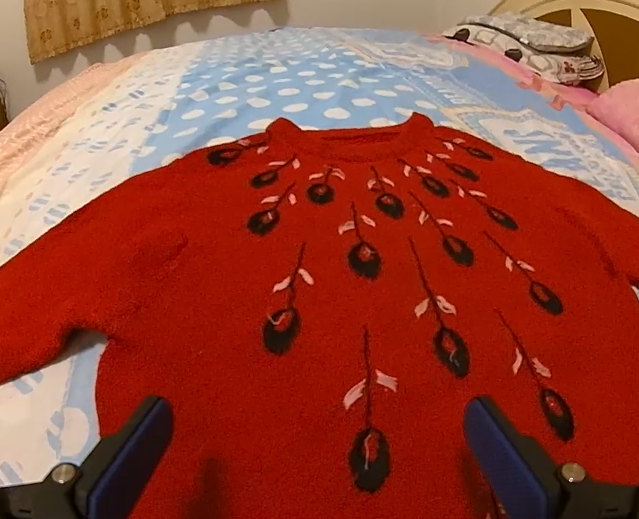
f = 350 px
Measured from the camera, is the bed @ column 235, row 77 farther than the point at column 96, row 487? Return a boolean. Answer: true
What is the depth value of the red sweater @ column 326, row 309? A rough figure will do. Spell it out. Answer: eighteen centimetres
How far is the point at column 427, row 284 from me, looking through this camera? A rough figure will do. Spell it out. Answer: twenty centimetres
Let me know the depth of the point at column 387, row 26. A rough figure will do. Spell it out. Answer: one hundred seventy-four centimetres
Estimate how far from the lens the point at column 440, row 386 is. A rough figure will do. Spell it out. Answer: fifteen centimetres
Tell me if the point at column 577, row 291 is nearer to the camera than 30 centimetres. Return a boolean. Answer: true
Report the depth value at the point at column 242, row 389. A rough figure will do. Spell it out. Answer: fifteen centimetres
